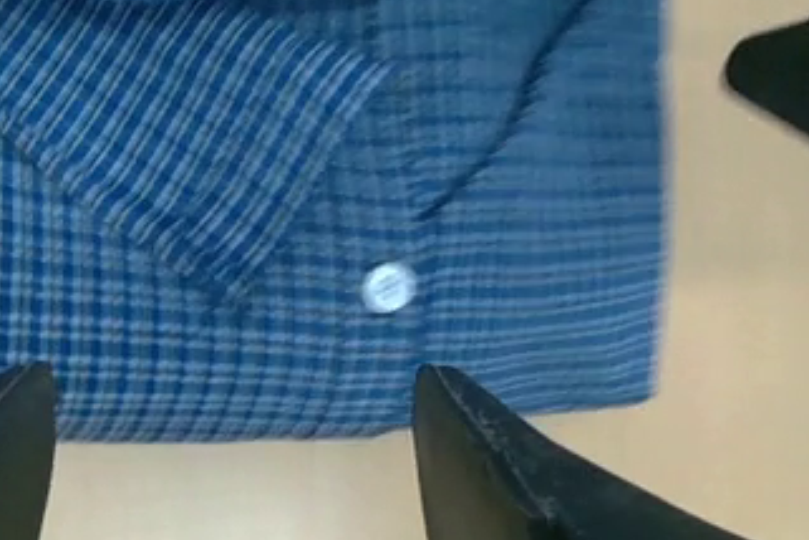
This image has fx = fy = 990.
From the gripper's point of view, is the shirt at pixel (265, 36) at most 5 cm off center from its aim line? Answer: yes
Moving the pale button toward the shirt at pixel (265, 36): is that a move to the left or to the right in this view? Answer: left
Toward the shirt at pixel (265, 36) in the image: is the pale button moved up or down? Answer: up
